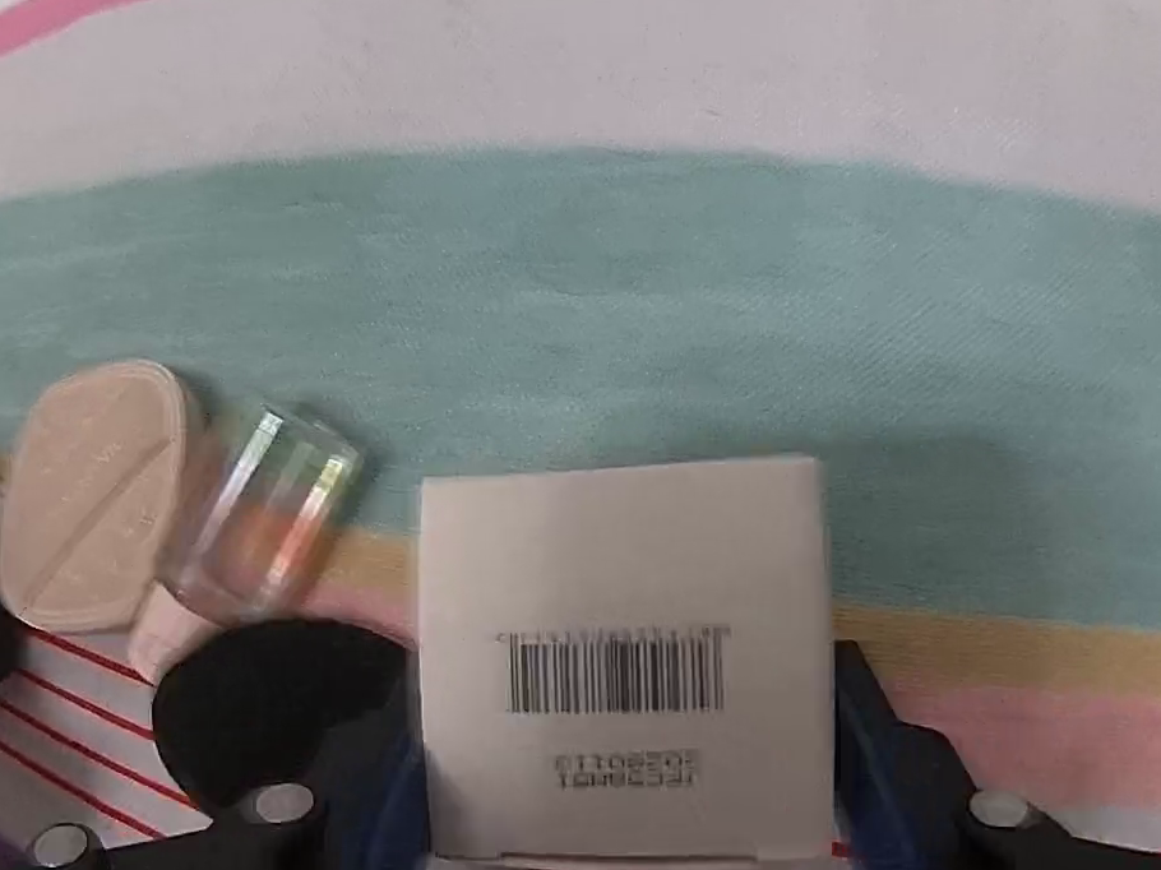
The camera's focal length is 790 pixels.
Which direction, right or left, would a robot push the barcode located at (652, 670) to get it to the striped cloth located at (985, 191)?
right

In the frame, which way do you look from the striped cloth located at (985, 191) to find the barcode: down or up?
down

hey, quick one: if someone slid the striped cloth located at (985, 191) over to the barcode, would it be getting closer to the camera or farther from it?
closer

